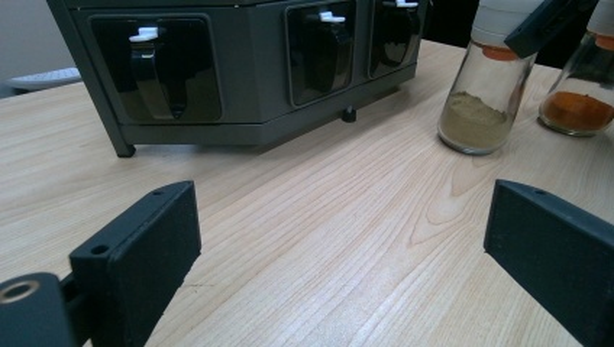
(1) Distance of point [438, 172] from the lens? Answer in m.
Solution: 0.265m.
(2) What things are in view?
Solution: Black rack with dark compartments, two glass jars, wooden table, gripper fingers
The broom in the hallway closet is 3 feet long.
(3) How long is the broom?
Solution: The broom is 3 feet long.
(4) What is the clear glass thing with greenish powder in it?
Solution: A spice jar
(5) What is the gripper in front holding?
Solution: Nothing
